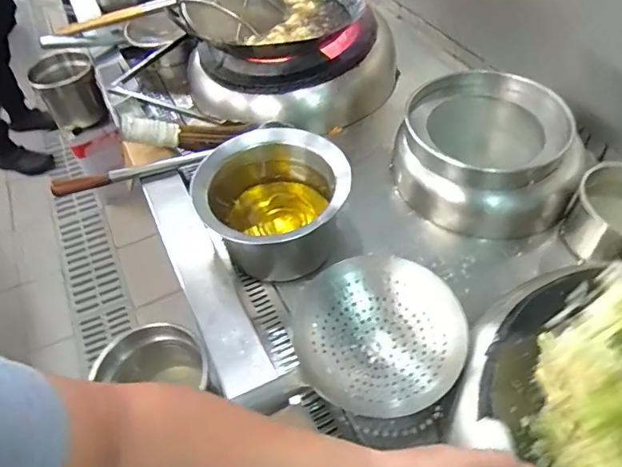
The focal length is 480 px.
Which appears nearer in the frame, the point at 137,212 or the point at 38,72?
the point at 38,72

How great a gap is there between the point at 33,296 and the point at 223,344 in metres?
1.271

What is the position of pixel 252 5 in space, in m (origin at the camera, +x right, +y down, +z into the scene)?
(-0.142, -0.552, 1.136)

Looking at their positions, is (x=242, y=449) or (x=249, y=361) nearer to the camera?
(x=242, y=449)

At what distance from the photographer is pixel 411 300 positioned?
0.780 metres

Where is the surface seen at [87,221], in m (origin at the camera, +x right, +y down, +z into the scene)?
(-0.867, -0.047, 1.872)

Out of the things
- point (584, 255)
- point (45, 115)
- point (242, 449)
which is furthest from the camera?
point (45, 115)

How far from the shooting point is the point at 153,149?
3.368ft

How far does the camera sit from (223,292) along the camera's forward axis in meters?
0.805

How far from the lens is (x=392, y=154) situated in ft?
3.483

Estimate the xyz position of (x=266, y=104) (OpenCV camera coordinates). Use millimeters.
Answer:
(-103, -302, 1107)

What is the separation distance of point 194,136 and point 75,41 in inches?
20.23

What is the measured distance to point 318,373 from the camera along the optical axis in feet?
2.366

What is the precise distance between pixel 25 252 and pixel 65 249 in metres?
0.131

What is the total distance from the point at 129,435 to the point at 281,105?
869mm

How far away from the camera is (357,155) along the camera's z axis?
42.67 inches

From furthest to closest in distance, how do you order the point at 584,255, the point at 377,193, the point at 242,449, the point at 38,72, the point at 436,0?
1. the point at 38,72
2. the point at 436,0
3. the point at 377,193
4. the point at 584,255
5. the point at 242,449

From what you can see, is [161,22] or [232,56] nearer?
[232,56]

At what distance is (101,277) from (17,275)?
0.953 feet

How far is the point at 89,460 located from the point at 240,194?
60.0cm

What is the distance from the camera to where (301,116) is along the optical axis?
1.093m

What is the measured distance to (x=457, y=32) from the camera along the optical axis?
4.789ft

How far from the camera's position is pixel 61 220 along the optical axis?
73.20 inches
